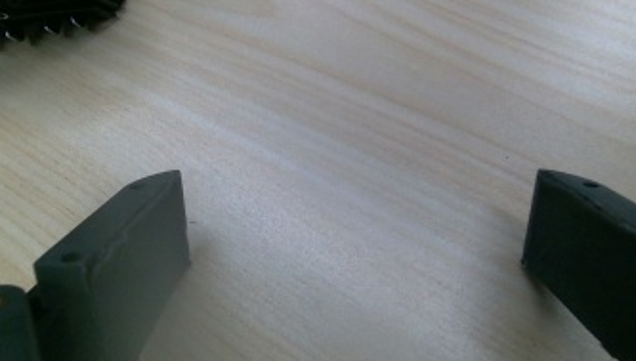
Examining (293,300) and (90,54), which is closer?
(293,300)

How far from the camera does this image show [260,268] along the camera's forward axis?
0.101 metres

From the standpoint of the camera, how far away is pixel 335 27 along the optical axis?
13.7cm

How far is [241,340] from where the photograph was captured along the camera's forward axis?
9.4 cm

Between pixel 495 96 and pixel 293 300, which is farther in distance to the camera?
pixel 495 96

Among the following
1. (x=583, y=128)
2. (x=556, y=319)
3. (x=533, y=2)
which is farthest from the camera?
(x=533, y=2)

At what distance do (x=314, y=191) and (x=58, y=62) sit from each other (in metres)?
0.093

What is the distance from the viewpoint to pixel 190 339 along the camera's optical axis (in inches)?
3.72

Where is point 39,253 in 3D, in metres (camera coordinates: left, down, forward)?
(0.069, 0.018, 0.103)

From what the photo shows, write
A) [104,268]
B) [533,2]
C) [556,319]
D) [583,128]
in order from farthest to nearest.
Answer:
[533,2] → [583,128] → [556,319] → [104,268]

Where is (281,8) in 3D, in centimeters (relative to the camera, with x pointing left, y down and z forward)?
(1.3, -5.9, 14.1)

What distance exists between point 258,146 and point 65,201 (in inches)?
2.08

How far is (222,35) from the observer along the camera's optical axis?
135mm

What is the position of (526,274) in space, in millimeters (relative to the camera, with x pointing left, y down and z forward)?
(-51, 23, 101)

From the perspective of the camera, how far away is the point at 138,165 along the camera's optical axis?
0.114m

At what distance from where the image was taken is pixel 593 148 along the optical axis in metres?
0.117

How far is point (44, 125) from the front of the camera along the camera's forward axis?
0.120 m

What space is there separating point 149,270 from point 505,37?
0.127 metres

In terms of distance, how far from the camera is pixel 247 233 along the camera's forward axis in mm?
105

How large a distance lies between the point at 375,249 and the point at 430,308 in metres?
0.019

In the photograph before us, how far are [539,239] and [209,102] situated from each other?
0.094 m

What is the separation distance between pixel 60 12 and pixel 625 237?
0.153m
